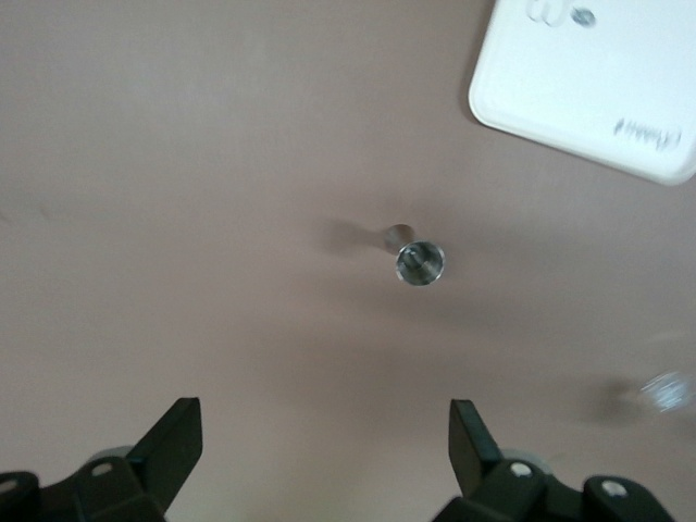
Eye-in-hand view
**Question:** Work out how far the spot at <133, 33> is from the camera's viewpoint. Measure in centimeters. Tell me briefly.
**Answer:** The range from the camera to the spot at <133, 33> is 44.5 centimeters.

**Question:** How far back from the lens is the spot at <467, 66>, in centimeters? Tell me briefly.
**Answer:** From where the picture was taken, the spot at <467, 66> is about 47.8 centimeters away.

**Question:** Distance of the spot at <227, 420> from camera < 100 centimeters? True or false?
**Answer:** True.

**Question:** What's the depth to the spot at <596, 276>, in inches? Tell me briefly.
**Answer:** The camera is separated from the spot at <596, 276> by 22.0 inches.

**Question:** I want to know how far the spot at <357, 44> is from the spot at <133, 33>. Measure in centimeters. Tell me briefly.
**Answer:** Between the spot at <357, 44> and the spot at <133, 33>, the distance is 24.0 centimeters.

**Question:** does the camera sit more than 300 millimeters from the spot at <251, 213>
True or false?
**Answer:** True.

